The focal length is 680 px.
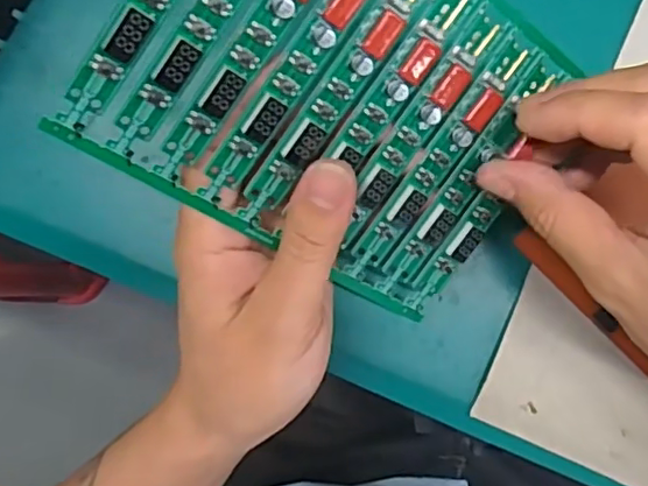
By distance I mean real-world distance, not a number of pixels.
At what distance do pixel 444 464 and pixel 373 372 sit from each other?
0.848 ft

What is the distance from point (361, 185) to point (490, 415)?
13.2cm

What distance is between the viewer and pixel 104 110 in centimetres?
21.5

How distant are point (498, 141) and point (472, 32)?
0.150 feet

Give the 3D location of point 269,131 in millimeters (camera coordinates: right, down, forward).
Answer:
(-18, -39, 229)

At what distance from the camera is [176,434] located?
0.28 metres

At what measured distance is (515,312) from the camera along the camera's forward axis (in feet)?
1.02

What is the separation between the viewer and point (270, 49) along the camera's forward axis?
219 mm

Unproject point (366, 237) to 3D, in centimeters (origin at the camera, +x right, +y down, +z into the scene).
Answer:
(1.7, -0.3, 26.5)

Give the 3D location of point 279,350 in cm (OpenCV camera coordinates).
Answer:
(-1.5, 3.6, 24.3)

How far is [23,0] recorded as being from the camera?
12.22 inches

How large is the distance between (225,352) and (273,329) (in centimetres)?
2.1

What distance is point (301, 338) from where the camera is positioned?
0.25 m

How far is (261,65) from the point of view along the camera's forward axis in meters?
0.22

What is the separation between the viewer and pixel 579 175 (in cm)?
25.6

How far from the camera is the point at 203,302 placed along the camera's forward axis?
0.817ft
